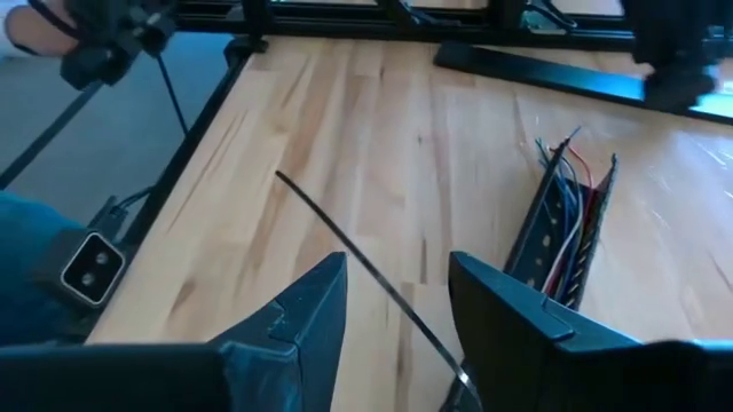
Tell me if the spot at pixel [65, 132] is farther away than the ziptie at [373, 271]. Reply YES or NO. YES
What's the z-distance of the spot at pixel [446, 135] from the camera? 419 mm
Let me check the distance from the spot at pixel [527, 105] to the ziptie at [373, 271]. 299 mm
Which is at less depth: the spot at pixel [541, 302] or the spot at pixel [719, 318]? The spot at pixel [541, 302]
Distance of the spot at pixel [336, 247] from the lens? 327 mm
Does the spot at pixel [527, 105] lie beyond 1000 mm of the camera? Reply YES or NO. NO
